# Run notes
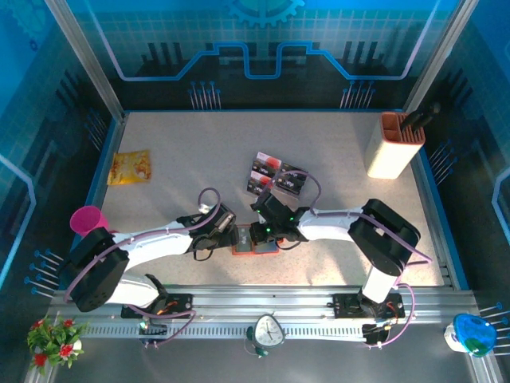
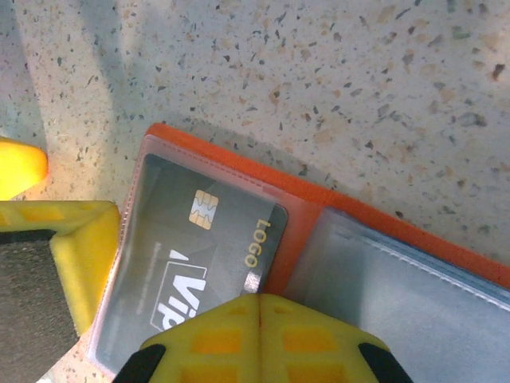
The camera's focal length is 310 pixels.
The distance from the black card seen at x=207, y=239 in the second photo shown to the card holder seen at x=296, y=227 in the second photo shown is 29 millimetres.
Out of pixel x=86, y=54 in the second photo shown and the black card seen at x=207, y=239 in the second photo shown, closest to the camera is the black card seen at x=207, y=239 in the second photo shown.
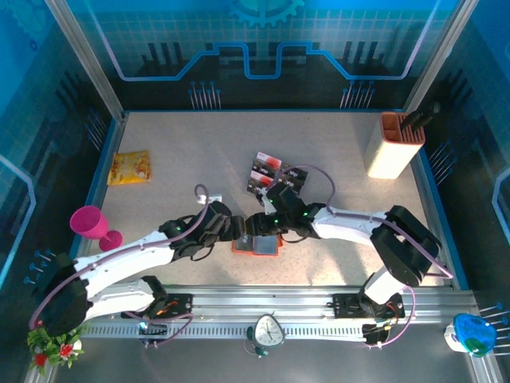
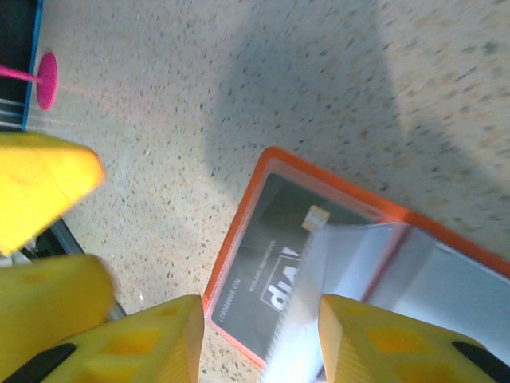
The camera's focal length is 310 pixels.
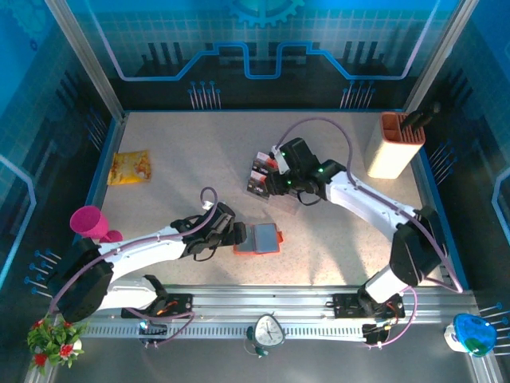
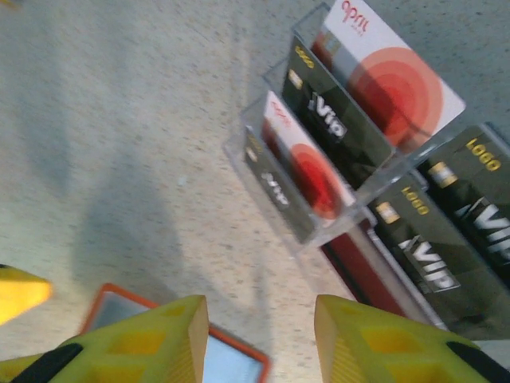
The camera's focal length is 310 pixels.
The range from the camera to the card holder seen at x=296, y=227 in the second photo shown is 89 millimetres.
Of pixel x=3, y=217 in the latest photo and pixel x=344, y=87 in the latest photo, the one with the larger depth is pixel x=3, y=217 in the latest photo.
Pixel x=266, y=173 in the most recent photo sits 227 millimetres from the camera.
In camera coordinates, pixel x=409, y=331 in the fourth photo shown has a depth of 69 millimetres.
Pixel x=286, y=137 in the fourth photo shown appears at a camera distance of 166 millimetres.
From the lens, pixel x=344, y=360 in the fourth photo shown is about 69 millimetres away.
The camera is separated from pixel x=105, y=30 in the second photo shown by 131 millimetres.
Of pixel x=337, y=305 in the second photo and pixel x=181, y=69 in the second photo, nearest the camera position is pixel x=337, y=305 in the second photo.
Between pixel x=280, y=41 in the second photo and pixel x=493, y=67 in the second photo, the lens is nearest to pixel x=493, y=67 in the second photo.
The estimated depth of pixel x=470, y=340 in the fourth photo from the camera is 64 millimetres.
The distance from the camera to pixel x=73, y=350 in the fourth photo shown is 62 millimetres.
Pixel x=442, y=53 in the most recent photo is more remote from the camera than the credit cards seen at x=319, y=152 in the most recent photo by 70 millimetres.
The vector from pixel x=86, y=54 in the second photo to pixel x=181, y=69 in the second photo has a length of 56 millimetres.
